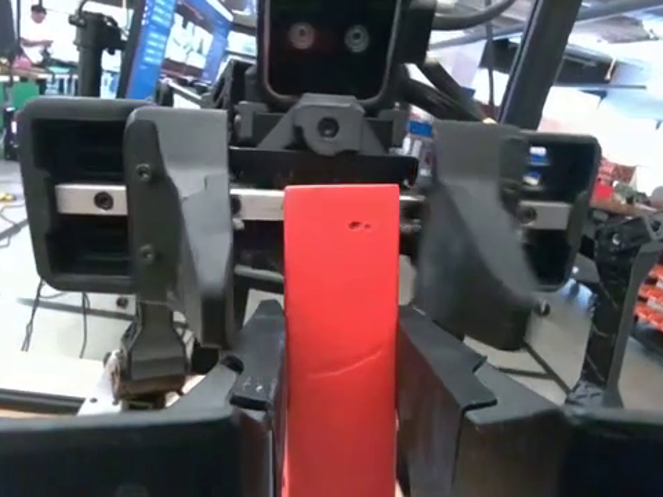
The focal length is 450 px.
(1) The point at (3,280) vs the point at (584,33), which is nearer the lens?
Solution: The point at (3,280)
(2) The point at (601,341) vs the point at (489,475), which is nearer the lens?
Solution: The point at (489,475)
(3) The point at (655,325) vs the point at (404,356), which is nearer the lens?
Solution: The point at (404,356)
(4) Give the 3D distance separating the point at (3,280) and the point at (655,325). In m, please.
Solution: 4.36 m
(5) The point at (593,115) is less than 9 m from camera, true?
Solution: Yes
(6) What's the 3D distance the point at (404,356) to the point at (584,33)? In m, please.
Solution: 5.99 m
